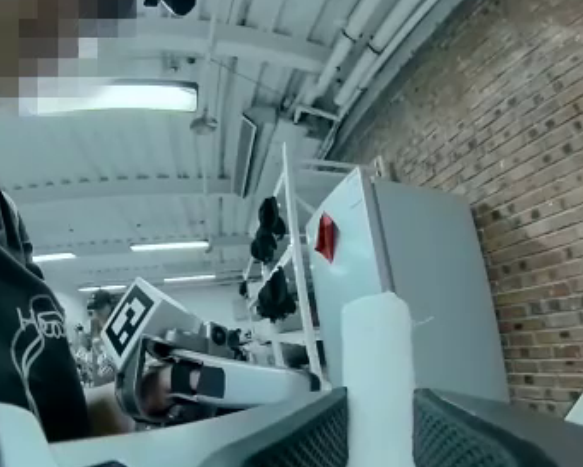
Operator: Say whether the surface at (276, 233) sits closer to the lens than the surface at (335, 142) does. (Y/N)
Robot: Y.
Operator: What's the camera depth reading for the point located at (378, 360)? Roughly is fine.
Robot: ~10 centimeters.
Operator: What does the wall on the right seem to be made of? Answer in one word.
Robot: Brick
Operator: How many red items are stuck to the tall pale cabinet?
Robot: Just one
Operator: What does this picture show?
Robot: A gripper holds a white cylinder-like object in a workshop-like room, with a person holding a device marked with a black and white square pattern on the left and a tall pale cabinet behind.
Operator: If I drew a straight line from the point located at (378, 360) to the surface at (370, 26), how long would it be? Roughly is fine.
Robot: ~182 centimeters.
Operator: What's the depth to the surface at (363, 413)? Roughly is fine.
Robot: ~9 centimeters.
